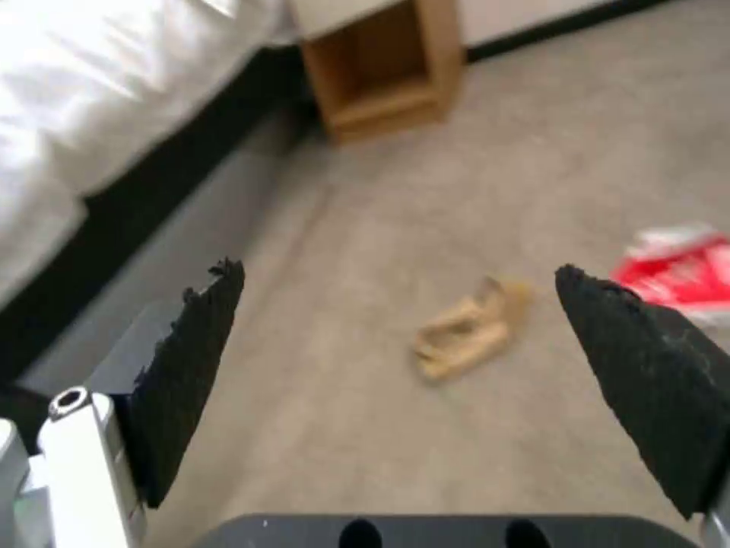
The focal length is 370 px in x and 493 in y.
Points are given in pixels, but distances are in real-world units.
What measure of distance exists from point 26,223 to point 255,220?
543mm

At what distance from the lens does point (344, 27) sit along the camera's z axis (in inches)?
51.77

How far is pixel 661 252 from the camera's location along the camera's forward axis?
18.76 inches

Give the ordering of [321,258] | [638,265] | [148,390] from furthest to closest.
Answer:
[321,258]
[638,265]
[148,390]

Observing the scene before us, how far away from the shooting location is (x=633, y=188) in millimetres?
645

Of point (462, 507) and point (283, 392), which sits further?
point (283, 392)

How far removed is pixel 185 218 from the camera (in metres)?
0.845

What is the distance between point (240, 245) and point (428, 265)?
1.791 ft

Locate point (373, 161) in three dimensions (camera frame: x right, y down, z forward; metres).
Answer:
(0.024, -0.252, 1.107)

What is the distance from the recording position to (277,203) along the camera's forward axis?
1178 mm

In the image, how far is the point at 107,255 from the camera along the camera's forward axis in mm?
719

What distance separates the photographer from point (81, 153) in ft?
2.100

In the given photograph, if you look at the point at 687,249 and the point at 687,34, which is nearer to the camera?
the point at 687,249

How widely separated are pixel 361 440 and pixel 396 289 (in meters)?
0.245

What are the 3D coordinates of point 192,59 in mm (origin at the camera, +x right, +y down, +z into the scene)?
(-396, -369, 846)

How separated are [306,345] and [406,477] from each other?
30.1cm

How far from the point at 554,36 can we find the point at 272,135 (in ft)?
3.068

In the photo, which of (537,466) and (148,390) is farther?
(537,466)

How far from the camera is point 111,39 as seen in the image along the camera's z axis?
27.55 inches

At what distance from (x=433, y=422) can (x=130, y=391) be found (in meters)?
0.487

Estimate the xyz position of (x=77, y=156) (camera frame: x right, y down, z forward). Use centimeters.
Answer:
(-49.4, -15.2, 63.4)

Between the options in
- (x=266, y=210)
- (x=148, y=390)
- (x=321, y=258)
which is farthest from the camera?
(x=266, y=210)

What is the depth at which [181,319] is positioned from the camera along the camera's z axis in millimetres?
88
